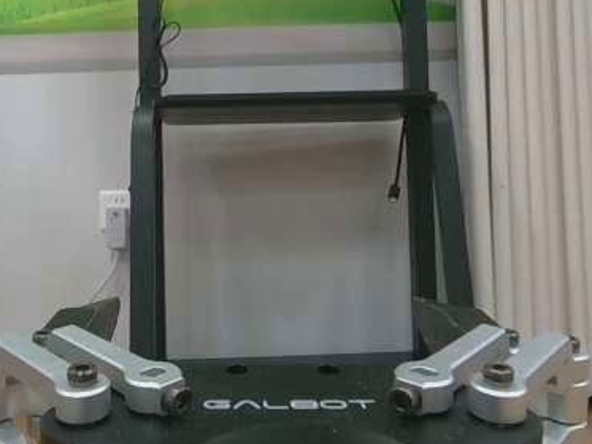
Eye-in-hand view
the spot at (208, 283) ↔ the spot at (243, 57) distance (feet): 1.6
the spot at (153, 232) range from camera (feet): 3.4
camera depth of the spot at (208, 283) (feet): 4.4
